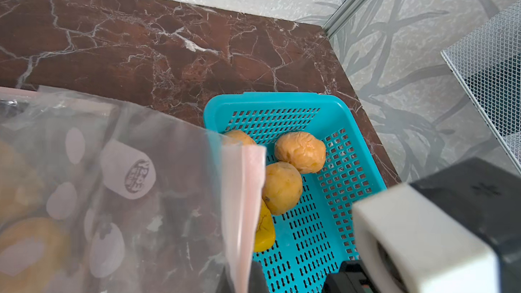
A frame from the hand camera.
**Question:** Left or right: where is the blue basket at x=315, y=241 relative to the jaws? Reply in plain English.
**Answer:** My answer: right.

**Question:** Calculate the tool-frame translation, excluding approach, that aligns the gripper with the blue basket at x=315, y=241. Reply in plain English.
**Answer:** Shift 117 mm to the right and 228 mm down.

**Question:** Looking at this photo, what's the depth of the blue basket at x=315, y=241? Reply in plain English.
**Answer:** About 389 mm from the camera.

